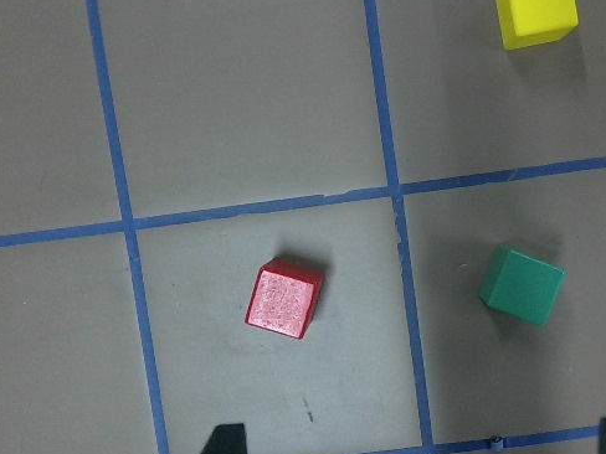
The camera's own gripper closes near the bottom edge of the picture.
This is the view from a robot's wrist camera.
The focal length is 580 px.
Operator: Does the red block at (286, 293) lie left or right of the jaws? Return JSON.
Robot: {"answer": "left"}
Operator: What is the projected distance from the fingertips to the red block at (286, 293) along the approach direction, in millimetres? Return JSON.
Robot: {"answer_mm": 301}
